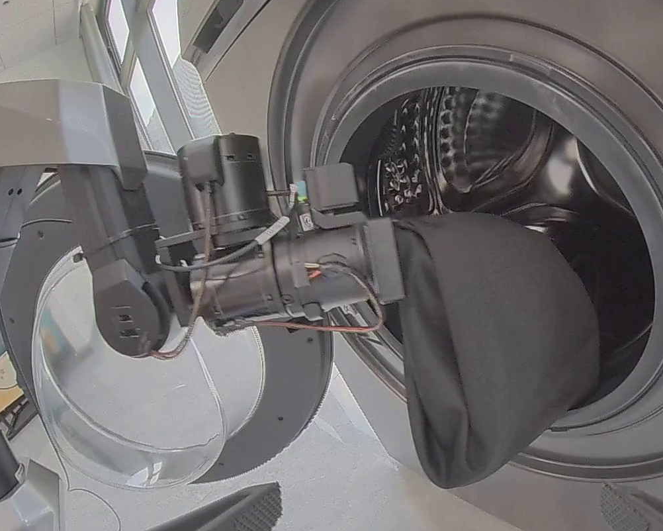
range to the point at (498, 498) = 38.0 cm
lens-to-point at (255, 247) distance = 20.9 cm
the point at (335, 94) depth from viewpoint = 25.1 cm
